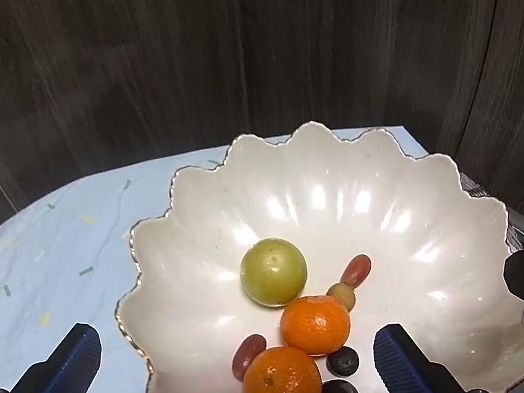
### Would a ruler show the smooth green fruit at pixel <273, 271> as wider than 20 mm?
yes

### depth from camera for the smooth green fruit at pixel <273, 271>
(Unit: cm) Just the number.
22.4

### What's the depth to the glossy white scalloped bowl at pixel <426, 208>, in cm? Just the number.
26.1

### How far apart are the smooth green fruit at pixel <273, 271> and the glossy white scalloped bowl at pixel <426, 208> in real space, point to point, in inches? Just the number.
5.9

